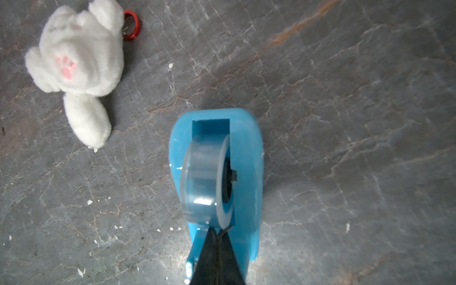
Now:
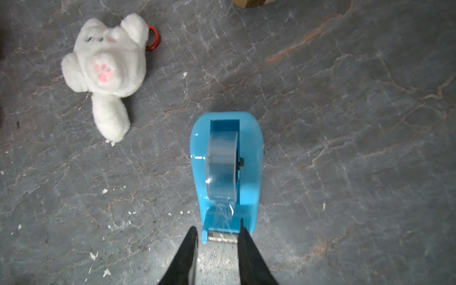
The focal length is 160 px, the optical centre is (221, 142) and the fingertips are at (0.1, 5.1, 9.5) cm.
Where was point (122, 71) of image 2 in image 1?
[89, 64]
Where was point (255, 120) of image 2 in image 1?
[252, 119]
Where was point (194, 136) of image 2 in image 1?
[172, 142]
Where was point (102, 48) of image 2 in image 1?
[64, 38]
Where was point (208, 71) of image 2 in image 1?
[198, 60]
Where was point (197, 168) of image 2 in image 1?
[178, 181]
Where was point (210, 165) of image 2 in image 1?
[189, 180]
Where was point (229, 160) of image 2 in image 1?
[213, 174]
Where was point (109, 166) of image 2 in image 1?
[93, 175]
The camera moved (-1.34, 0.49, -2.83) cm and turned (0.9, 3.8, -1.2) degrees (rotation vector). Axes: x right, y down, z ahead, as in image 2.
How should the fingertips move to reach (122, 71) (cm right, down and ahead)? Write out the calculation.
In image 1: (89, 64)
Lens distortion: small
Corrected for the turn = (89, 64) rotated by (-0.9, -3.8, 1.2) degrees = (73, 60)
Parallax in x = 73 - 122 = -49 px
Pixels from centre = 73 - 221 = -148 px
Depth = (focal length * move right - pixels from centre * move ahead) / parallax = (160 * (-1.34) - (-148) * (-2.83)) / (-49) = (-214.4 - 418.84) / (-49) = -633.24 / (-49) = 12.9 cm
Right of the camera ~ -7.9 cm
Down from the camera ~ -5.4 cm
From the fingertips = (right, down, depth) - fingertips = (-7.9, -5.4, 12.9) - (0.1, 5.1, 9.5) = (-8.0, -10.5, 3.4) cm
Between the fingers? no
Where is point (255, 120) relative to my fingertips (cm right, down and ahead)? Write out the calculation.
In image 1: (252, 119)
Lens distortion: small
Corrected for the turn = (252, 119) rotated by (-0.9, -3.8, 1.2) degrees = (242, 122)
Parallax in x = 242 - 255 = -13 px
Pixels from centre = 242 - 221 = 21 px
Depth = (focal length * move right - pixels from centre * move ahead) / parallax = (160 * (-1.34) - 21 * (-2.83)) / (-13) = (-214.4 - (-59.43)) / (-13) = -154.97 / (-13) = 11.9 cm
Right of the camera ~ 2.6 cm
Down from the camera ~ -1.5 cm
From the fingertips = (right, down, depth) - fingertips = (2.6, -1.5, 11.9) - (0.1, 5.1, 9.5) = (2.5, -6.6, 2.4) cm
Between the fingers? no
